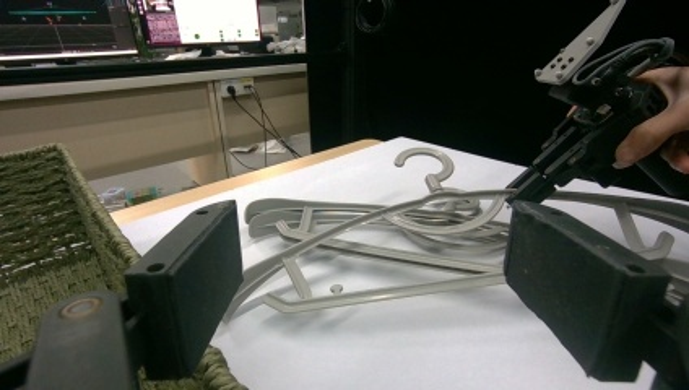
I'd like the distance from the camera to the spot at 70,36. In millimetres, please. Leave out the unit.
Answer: 1802
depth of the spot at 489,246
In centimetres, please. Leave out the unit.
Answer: 36.6
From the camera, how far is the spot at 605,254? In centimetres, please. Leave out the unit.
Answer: 6.9
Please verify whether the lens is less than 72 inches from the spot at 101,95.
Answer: yes
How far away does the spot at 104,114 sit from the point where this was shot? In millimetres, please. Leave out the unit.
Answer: 1445
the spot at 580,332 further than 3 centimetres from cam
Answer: yes
